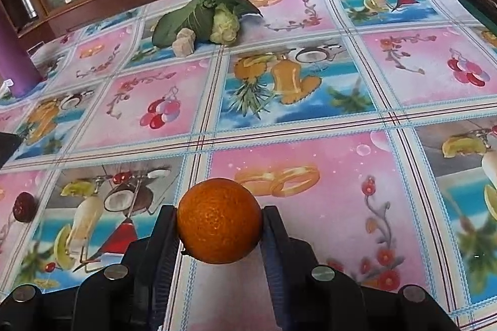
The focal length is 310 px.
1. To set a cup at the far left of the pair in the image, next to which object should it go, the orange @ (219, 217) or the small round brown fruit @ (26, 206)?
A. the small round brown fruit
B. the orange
A. the small round brown fruit
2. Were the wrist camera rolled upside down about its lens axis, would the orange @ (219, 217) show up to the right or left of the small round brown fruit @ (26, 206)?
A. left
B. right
A. left
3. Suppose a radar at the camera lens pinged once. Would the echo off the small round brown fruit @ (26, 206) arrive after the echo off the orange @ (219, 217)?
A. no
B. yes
B. yes
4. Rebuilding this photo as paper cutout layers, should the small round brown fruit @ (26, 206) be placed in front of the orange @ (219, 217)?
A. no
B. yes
A. no
